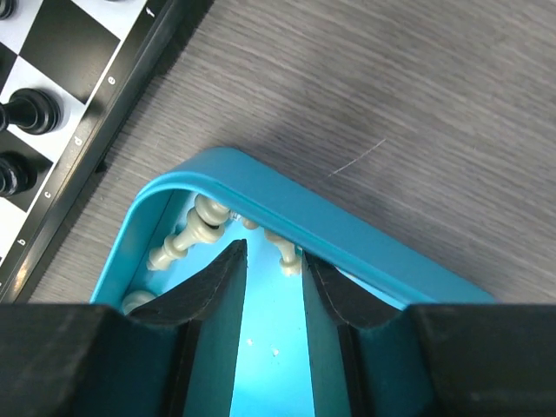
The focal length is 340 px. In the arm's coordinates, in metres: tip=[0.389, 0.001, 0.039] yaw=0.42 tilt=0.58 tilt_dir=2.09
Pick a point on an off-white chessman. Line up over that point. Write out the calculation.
Off-white chessman: at (207, 217)
Going straight down, the gripper lands at: (274, 239)
Offset right in the picture ≈ -0.028 m
Offset up in the picture ≈ 0.014 m
Picture right, in the arm's axes = (cos(yaw), sin(yaw)) = (cos(0.42), sin(0.42)) = (0.913, 0.408)
Picture up, in the arm's axes = (-sin(yaw), cos(yaw)) = (-0.408, 0.913)
Move = offset right * picture right + offset up * picture up = -0.028 * (0.913, 0.408) + 0.014 * (-0.408, 0.913) = (-0.031, 0.001) m
Target = tip + move = (0.389, 0.001) + (-0.031, 0.001) = (0.358, 0.002) m
Length of the move = sqrt((-0.031)^2 + 0.001^2) = 0.031 m
Lined up already (within 0.02 m)? 0.031 >= 0.02, so no
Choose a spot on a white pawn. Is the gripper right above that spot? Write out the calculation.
White pawn: at (290, 262)
Going straight down, the gripper lands at: (274, 239)
Offset right in the picture ≈ 0.008 m
Offset up in the picture ≈ -0.012 m
Picture right, in the arm's axes = (cos(yaw), sin(yaw)) = (cos(0.42), sin(0.42)) = (0.913, 0.408)
Picture up, in the arm's axes = (-sin(yaw), cos(yaw)) = (-0.408, 0.913)
Move = offset right * picture right + offset up * picture up = 0.008 * (0.913, 0.408) + (-0.012) * (-0.408, 0.913) = (0.012, -0.008) m
Target = tip + move = (0.389, 0.001) + (0.012, -0.008) = (0.401, -0.007) m
Length of the move = sqrt(0.012^2 + (-0.008)^2) = 0.014 m
Lined up (within 0.02 m)? 0.014 < 0.02, so yes
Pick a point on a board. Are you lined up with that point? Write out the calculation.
Board: at (91, 54)
Going straight down, the gripper lands at: (274, 239)
Offset right in the picture ≈ -0.073 m
Offset up in the picture ≈ 0.080 m
Picture right, in the arm's axes = (cos(yaw), sin(yaw)) = (cos(0.42), sin(0.42)) = (0.913, 0.408)
Picture up, in the arm's axes = (-sin(yaw), cos(yaw)) = (-0.408, 0.913)
Move = offset right * picture right + offset up * picture up = -0.073 * (0.913, 0.408) + 0.080 * (-0.408, 0.913) = (-0.099, 0.043) m
Target = tip + move = (0.389, 0.001) + (-0.099, 0.043) = (0.290, 0.044) m
Length of the move = sqrt((-0.099)^2 + 0.043^2) = 0.108 m
Lined up (within 0.02 m)? 0.108 >= 0.02, so no
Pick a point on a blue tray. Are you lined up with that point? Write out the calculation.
Blue tray: at (273, 373)
Going straight down, the gripper lands at: (274, 239)
Offset right in the picture ≈ -0.001 m
Offset up in the picture ≈ -0.091 m
Picture right, in the arm's axes = (cos(yaw), sin(yaw)) = (cos(0.42), sin(0.42)) = (0.913, 0.408)
Picture up, in the arm's axes = (-sin(yaw), cos(yaw)) = (-0.408, 0.913)
Move = offset right * picture right + offset up * picture up = -0.001 * (0.913, 0.408) + (-0.091) * (-0.408, 0.913) = (0.036, -0.083) m
Target = tip + move = (0.389, 0.001) + (0.036, -0.083) = (0.425, -0.082) m
Length of the move = sqrt(0.036^2 + (-0.083)^2) = 0.090 m
Lined up (within 0.02 m)? 0.090 >= 0.02, so no
